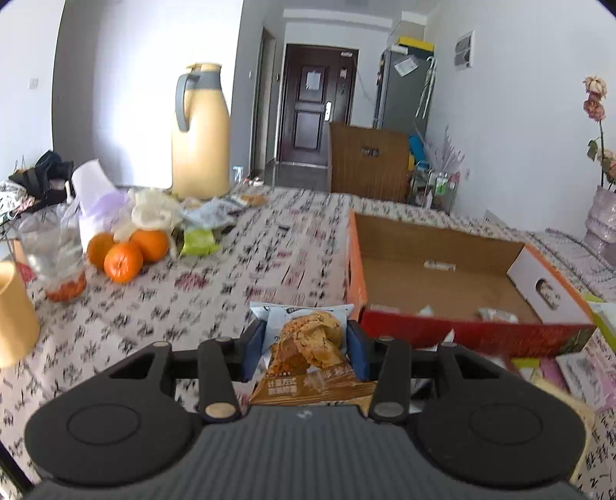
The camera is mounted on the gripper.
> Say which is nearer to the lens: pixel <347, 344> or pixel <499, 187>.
Pixel <347, 344> is nearer the lens.
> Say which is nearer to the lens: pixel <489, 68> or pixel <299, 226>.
Pixel <299, 226> is nearer the lens.
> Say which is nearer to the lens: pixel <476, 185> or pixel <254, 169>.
Pixel <476, 185> is nearer the lens.
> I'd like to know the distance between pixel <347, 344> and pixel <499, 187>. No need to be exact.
Just about 6 feet.
